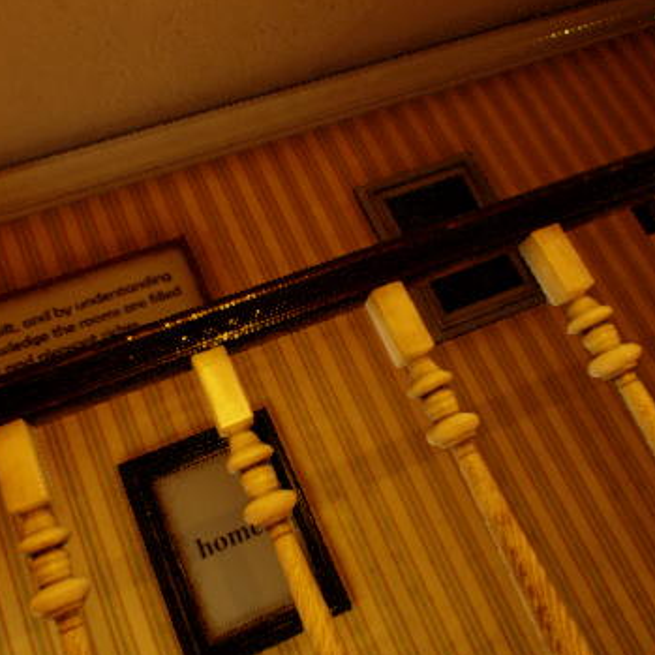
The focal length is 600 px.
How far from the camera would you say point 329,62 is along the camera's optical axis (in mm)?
3581

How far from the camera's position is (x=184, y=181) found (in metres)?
3.39

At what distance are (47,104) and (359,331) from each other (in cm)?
189

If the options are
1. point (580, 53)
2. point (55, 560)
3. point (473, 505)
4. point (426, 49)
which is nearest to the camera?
point (55, 560)

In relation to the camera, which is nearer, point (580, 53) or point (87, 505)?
point (87, 505)

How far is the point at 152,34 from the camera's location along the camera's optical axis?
286 cm

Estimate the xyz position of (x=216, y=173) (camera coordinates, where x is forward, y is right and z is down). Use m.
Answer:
(3.44, -0.64, -0.85)

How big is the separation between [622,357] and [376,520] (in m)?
1.94

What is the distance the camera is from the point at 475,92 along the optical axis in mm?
3961

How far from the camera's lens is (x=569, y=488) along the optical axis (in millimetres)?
3032

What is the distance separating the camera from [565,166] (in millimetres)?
3838

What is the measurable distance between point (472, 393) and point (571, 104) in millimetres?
2084

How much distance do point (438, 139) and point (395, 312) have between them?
2.95 metres

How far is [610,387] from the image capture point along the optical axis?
3.29m

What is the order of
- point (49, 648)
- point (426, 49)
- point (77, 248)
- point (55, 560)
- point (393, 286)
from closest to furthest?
point (55, 560) < point (393, 286) < point (49, 648) < point (77, 248) < point (426, 49)

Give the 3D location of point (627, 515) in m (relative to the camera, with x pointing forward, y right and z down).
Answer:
(3.03, 1.47, 0.94)

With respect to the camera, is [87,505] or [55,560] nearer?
[55,560]

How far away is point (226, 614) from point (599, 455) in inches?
79.3

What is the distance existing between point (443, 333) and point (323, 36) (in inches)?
67.5

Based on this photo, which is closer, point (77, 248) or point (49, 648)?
point (49, 648)

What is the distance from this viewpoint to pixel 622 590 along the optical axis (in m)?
2.87

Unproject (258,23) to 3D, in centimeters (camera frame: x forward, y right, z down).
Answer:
(310, -36, -149)

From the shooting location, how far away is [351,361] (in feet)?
10.2
